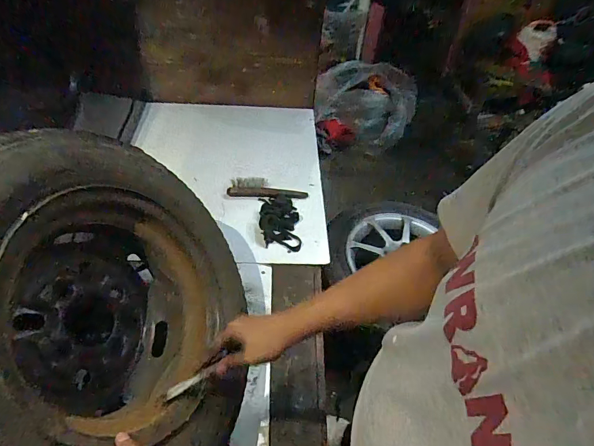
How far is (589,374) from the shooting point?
0.170m

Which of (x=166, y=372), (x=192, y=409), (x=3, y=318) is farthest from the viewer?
(x=166, y=372)

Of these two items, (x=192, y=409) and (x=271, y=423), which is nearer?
(x=192, y=409)

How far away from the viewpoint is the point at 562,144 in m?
0.236

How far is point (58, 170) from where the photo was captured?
1.434 ft

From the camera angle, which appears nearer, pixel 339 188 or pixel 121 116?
pixel 121 116

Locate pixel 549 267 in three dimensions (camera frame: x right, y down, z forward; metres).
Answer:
(0.134, 0.024, 0.204)

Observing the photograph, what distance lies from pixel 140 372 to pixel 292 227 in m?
0.472

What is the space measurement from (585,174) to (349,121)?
1.823 m

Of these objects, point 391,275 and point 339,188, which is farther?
point 339,188

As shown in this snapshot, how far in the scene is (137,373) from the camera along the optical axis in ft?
1.814

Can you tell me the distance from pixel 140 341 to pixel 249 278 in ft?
0.931

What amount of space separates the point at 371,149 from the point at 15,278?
1.781 m

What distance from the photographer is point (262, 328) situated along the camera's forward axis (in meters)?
0.483

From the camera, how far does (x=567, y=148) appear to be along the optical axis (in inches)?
9.10

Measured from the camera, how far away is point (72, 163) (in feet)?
1.504

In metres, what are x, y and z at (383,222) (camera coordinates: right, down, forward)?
(0.300, -0.001, 1.324)

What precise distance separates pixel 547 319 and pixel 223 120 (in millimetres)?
1051

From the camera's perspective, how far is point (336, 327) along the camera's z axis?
0.469m

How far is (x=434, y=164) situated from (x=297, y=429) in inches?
68.07

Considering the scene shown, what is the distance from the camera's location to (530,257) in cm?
21.5

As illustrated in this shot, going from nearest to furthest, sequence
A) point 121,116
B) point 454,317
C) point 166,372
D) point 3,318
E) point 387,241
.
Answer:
point 454,317 → point 3,318 → point 166,372 → point 121,116 → point 387,241

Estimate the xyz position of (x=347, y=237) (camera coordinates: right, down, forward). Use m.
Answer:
(0.171, 0.050, 1.275)
